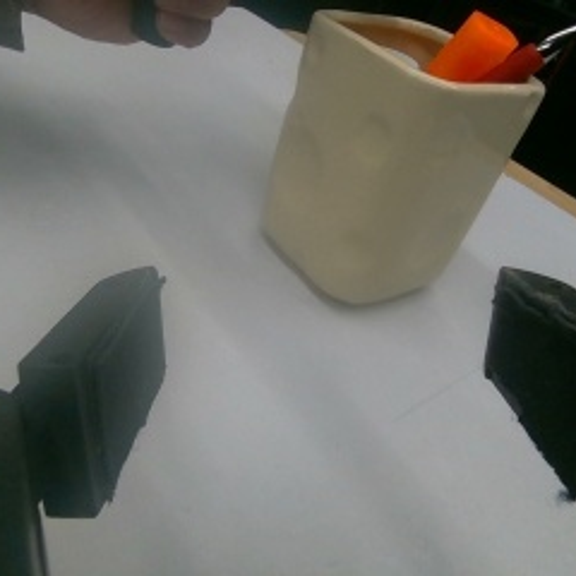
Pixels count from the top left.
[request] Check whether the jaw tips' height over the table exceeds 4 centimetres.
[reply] yes
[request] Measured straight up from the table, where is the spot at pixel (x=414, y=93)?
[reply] roughly 10.2 centimetres
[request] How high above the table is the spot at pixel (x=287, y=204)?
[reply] roughly 3.1 centimetres
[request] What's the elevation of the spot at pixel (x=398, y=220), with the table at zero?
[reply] roughly 5.4 centimetres
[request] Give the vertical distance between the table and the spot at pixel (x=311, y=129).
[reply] roughly 7.0 centimetres
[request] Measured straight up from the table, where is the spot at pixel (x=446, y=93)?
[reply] roughly 10.5 centimetres
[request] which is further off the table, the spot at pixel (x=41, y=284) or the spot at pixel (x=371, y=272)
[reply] the spot at pixel (x=371, y=272)
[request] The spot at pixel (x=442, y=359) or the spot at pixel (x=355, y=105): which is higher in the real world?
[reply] the spot at pixel (x=355, y=105)
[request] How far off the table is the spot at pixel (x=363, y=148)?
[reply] roughly 7.6 centimetres
